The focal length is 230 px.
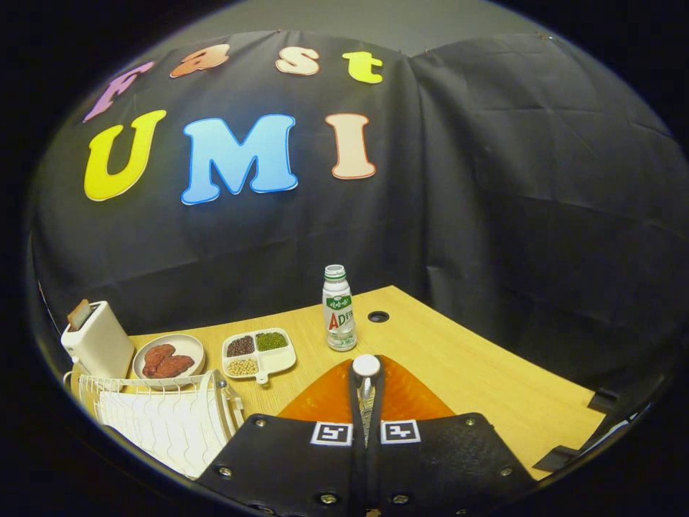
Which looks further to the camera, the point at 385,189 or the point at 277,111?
the point at 385,189

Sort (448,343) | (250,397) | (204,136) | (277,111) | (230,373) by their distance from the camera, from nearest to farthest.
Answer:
(250,397) → (230,373) → (448,343) → (204,136) → (277,111)

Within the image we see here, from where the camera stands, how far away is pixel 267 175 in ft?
2.15

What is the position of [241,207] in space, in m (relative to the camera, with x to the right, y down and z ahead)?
(-0.310, -0.176, 0.642)

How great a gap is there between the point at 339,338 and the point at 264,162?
0.60 metres

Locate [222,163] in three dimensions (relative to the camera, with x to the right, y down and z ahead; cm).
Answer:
(-37.1, -32.4, 57.7)

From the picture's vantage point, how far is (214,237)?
2.030 ft

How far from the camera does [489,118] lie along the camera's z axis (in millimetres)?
558

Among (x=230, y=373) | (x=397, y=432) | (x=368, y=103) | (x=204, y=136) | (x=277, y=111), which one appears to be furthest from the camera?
(x=368, y=103)

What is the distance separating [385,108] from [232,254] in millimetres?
855

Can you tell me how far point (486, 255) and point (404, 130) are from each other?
2.179ft

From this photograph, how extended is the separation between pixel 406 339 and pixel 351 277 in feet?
1.39

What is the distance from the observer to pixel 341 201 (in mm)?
787

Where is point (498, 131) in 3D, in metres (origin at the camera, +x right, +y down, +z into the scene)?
(0.498, -0.506, 0.551)

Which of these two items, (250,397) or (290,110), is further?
(290,110)

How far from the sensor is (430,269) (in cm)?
93.3

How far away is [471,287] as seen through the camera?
2.566 feet

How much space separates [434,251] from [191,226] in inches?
34.55

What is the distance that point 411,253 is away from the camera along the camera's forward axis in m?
0.96

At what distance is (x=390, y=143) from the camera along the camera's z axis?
80.7cm

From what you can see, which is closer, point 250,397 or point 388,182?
point 250,397

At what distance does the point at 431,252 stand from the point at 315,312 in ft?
1.83

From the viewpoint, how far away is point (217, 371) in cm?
29.0
